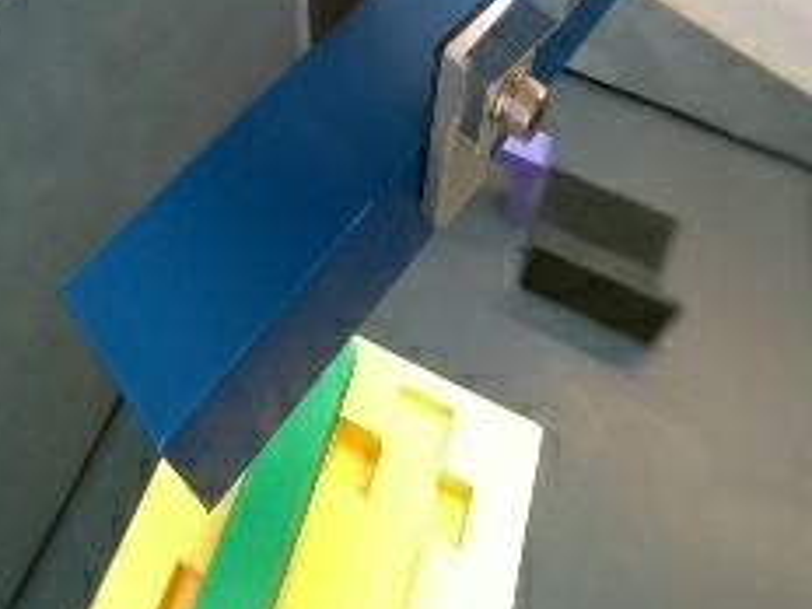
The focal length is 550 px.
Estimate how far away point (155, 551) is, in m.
0.330
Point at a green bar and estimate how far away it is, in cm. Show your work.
Position in the image: (267, 575)
Edge pixels: (235, 503), (300, 529)
Apparent size = √((300 − 235)² + (529 − 503)²) = 70 px
Physical size ≈ 3.9 cm
Distance from the camera = focal length × physical size ÷ apparent size = 550 × 3.9 ÷ 70 = 30.6 cm
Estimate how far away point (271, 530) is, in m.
0.313
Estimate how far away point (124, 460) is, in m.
0.408
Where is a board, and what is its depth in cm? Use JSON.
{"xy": [446, 540], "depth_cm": 35.3}
